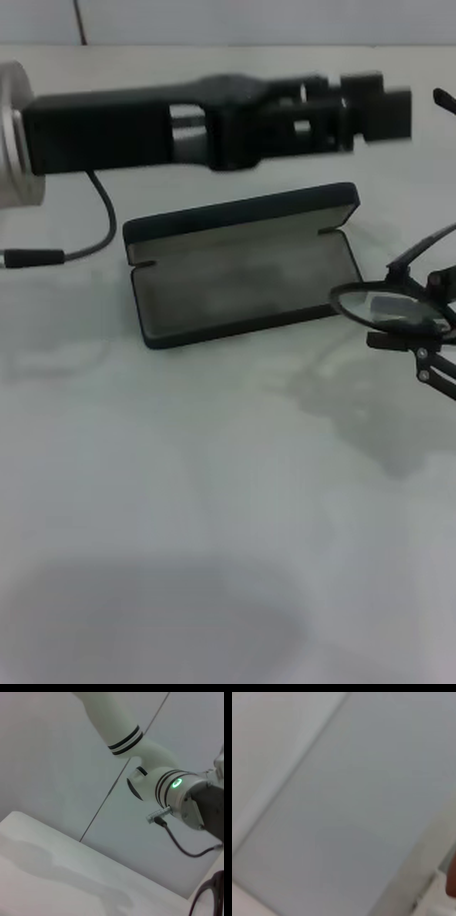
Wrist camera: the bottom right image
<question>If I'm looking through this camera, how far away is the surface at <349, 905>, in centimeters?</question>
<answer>74 cm</answer>
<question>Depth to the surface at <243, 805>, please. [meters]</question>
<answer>0.68 m</answer>
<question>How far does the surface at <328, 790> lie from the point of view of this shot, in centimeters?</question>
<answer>78 cm</answer>
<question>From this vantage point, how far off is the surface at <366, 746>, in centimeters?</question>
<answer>79 cm</answer>
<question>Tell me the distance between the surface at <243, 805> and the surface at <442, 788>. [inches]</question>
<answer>20 in</answer>
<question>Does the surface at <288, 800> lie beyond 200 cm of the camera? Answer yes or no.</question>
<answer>no</answer>
